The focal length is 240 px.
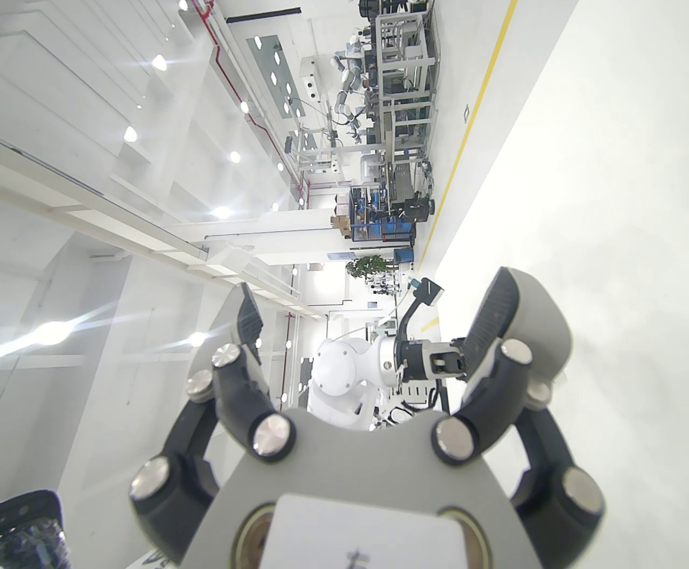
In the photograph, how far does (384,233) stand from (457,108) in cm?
306.2

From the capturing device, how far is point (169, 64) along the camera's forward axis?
12.664 feet

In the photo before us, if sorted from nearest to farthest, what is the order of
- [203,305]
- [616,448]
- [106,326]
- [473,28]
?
[616,448] < [473,28] < [106,326] < [203,305]

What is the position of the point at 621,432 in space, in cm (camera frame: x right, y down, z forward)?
(21.1, 13.7, 19.7)

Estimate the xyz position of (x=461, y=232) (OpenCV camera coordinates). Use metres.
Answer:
(0.248, -0.087, 0.616)

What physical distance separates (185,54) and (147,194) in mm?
2525

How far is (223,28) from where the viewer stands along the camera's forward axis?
4.334m

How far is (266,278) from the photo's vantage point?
621.4cm

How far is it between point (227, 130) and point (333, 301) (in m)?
4.793

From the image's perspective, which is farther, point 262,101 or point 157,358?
point 262,101

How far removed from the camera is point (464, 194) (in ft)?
8.330

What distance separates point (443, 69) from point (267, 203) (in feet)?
14.607

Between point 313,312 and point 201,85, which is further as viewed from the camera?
point 313,312

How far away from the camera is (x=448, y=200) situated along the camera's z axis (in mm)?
3151

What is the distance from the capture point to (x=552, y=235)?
274mm

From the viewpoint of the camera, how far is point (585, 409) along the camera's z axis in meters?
0.234

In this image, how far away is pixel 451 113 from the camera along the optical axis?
2.782 metres

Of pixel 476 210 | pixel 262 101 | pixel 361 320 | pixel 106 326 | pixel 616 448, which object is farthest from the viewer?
pixel 361 320

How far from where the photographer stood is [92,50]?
2908 mm

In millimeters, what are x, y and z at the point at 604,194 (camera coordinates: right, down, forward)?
(207, -62, 208)

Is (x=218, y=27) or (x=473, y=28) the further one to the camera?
(x=218, y=27)

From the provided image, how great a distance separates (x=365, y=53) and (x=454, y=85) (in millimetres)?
1666

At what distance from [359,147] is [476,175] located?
2.602m
